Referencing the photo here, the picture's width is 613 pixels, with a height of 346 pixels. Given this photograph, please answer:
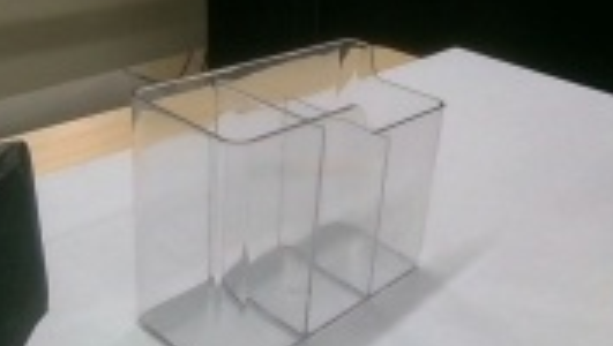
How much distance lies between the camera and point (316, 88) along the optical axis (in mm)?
348

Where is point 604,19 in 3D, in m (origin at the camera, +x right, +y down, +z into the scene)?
(0.417, -0.216, 1.025)

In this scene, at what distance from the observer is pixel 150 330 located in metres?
0.308

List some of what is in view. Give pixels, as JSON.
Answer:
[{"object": "clear organiser", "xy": [285, 198]}]

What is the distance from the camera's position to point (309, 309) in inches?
12.07

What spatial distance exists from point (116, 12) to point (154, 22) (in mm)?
118

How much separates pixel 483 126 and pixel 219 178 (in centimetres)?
32.4

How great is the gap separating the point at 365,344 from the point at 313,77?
0.120 metres

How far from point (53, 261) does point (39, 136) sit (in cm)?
18.6

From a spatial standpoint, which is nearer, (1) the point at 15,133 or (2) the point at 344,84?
(2) the point at 344,84

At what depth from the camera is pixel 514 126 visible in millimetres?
538

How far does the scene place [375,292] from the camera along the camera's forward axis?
34.3cm

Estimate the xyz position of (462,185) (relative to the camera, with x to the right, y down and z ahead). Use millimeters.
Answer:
(94, 7, 451)

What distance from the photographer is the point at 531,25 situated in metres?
1.114

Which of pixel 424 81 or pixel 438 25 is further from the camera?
pixel 438 25

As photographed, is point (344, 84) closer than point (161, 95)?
No

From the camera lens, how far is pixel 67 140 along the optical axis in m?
0.511

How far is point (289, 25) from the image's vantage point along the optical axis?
4.888 feet
